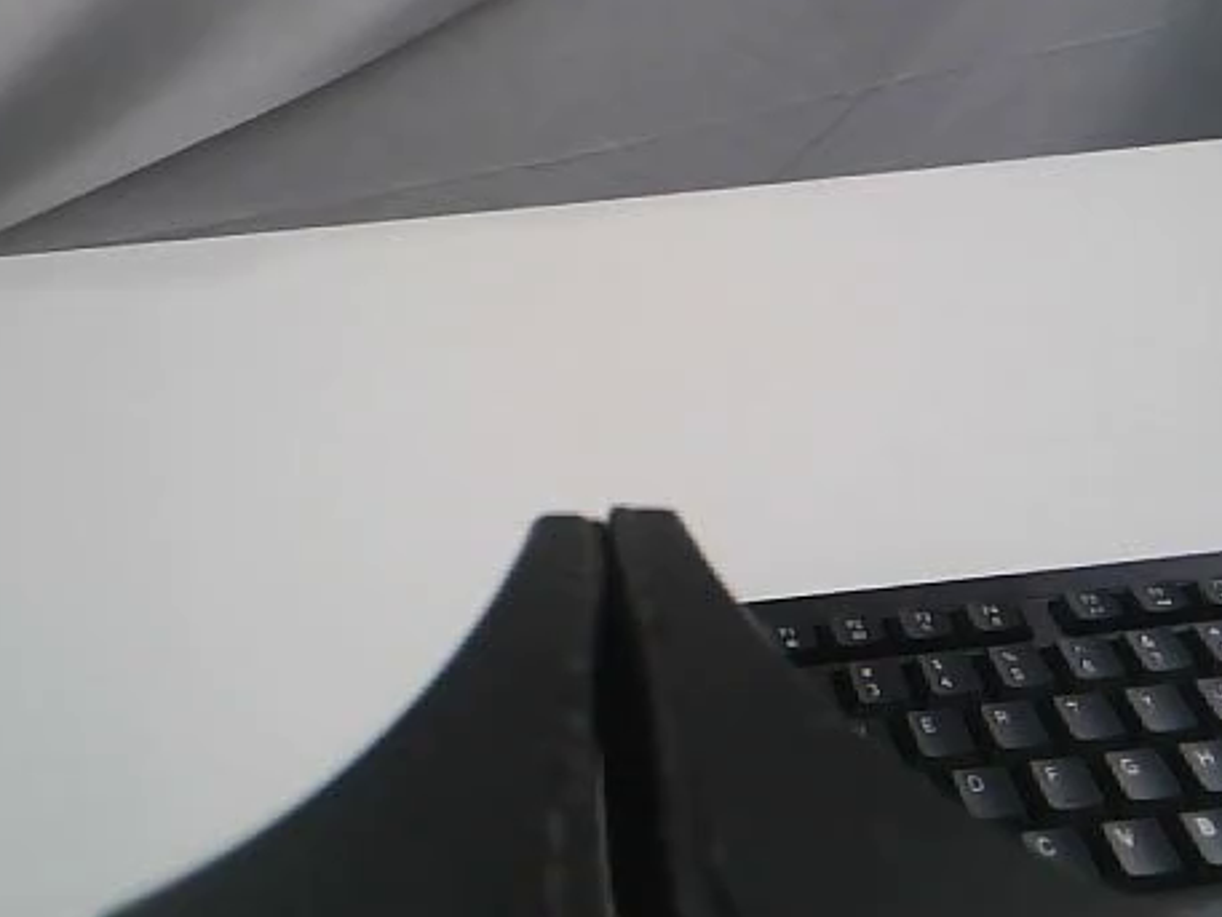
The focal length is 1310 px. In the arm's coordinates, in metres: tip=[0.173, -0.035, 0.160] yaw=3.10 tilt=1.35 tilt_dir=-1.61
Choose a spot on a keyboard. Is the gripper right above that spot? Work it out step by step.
Keyboard: at (1191, 728)
Where the gripper would land: below the image
Offset right in the image: about 0.142 m
Offset up in the image: about 0.135 m
Image right, in the arm's axes = (cos(yaw), sin(yaw)) = (cos(3.10), sin(3.10)) = (-0.999, 0.042)
Image up, in the arm's axes = (-sin(yaw), cos(yaw)) = (-0.042, -0.999)
Move = offset right * image right + offset up * image up = 0.142 * (-0.999, 0.042) + 0.135 * (-0.042, -0.999) = (-0.148, -0.129) m
Goal = tip + move = (0.173, -0.035) + (-0.148, -0.129) = (0.025, -0.164) m
Distance to move = sqrt((-0.148)^2 + (-0.129)^2) = 0.196 m
Lined up (within 0.02 m)? 0.196 >= 0.02, so no
